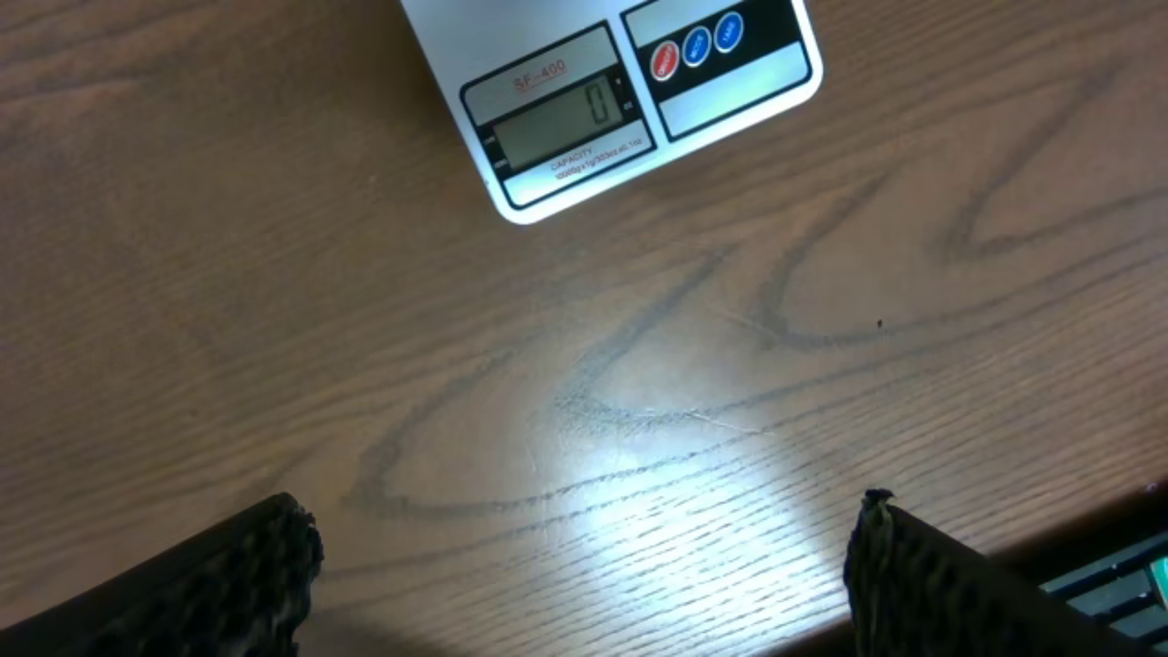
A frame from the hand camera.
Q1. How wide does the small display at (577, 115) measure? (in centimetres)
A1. 1.9 cm.

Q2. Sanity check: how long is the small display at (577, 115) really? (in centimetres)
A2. 5.2 cm.

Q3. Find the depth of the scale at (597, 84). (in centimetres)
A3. 24.5 cm.

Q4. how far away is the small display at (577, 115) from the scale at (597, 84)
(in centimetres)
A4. 1.5 cm.

